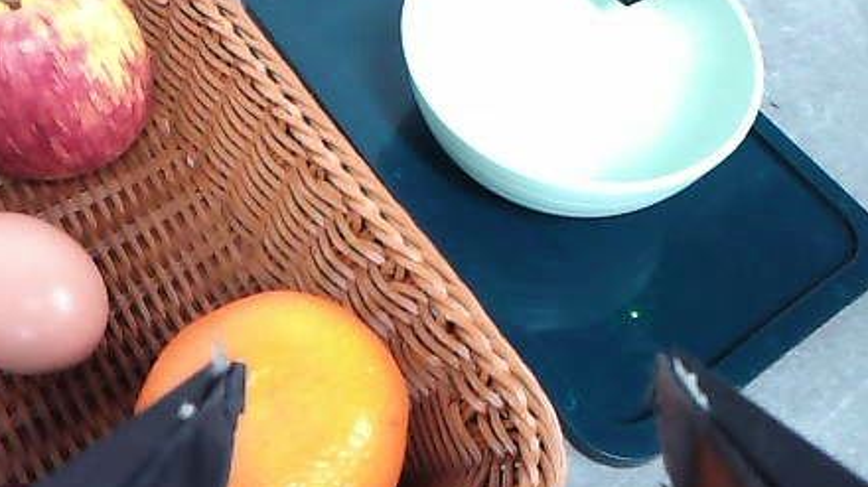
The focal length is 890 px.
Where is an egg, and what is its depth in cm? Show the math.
Pixel: (18, 286)
Edge pixels: (19, 213), (19, 371)
Apparent span = 371 − 213 = 158 px
True span ≈ 4.9 cm
Distance from the camera = focal length × true span / apparent span = 890 × 4.9 / 158 = 27.6 cm
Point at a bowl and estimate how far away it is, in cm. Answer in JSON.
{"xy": [582, 103], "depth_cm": 39.1}
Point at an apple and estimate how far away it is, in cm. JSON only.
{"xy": [26, 44], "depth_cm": 27.8}
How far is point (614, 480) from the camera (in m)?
0.312
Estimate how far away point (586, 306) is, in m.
0.344
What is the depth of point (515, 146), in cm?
37.8
